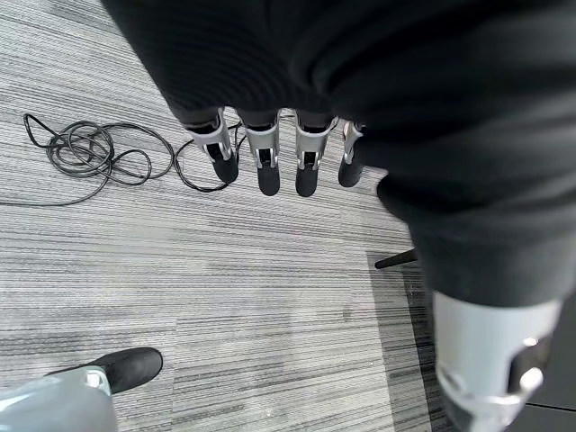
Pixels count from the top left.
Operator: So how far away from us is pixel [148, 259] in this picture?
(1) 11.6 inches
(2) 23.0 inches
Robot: (2) 23.0 inches
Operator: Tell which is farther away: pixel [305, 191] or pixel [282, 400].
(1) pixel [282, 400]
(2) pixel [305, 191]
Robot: (1) pixel [282, 400]
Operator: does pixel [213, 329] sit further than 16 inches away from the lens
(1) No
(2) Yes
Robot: (2) Yes
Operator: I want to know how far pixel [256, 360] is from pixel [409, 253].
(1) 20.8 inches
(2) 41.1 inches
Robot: (1) 20.8 inches
